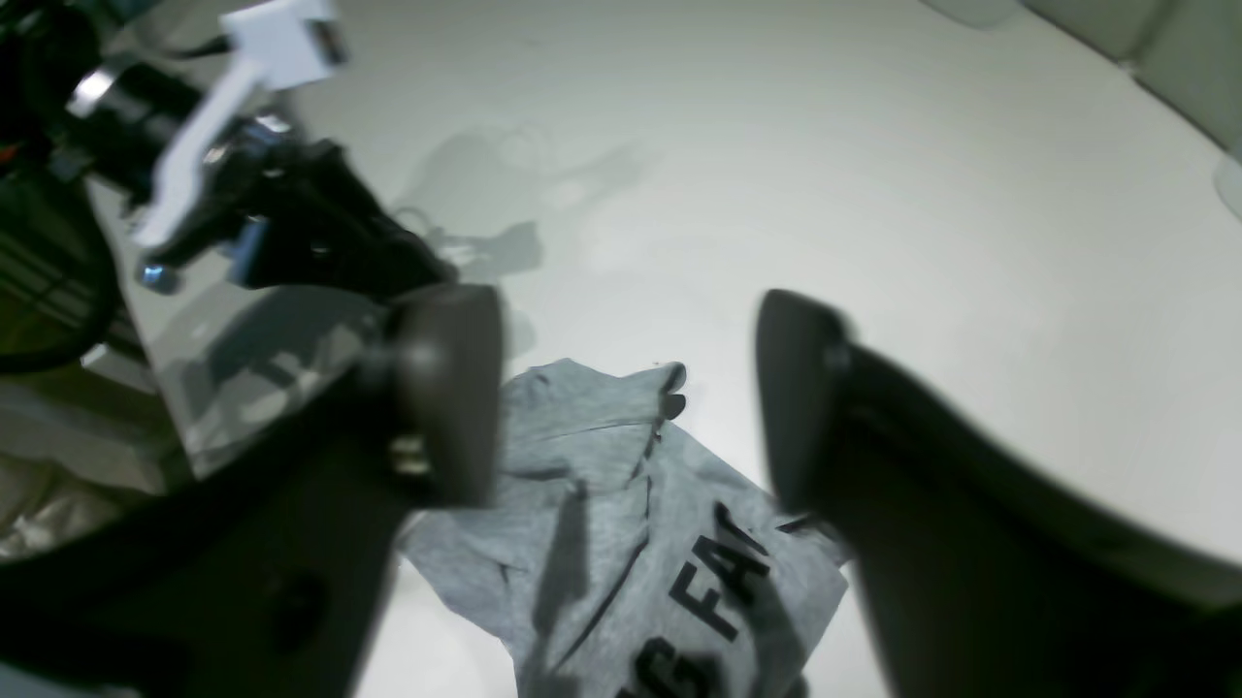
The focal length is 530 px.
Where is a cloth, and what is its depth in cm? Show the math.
Location: (640, 575)
Opposite edges: (512, 657), (730, 467)
Apparent size = sqrt((730 - 512)**2 + (657 - 467)**2) = 289 px
True size ~ 16.5 cm
Distance from the camera = focal length * true size / apparent size = 530 * 16.5 / 289 = 30.3 cm
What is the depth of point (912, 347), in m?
0.36
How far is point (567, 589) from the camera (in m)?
0.31
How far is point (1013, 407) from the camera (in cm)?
33.7
